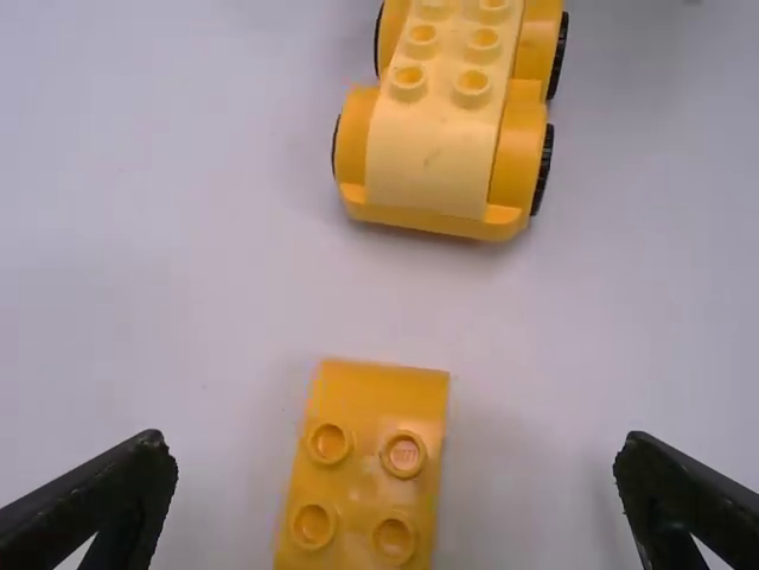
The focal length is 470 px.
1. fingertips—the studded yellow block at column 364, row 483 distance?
0.008 m
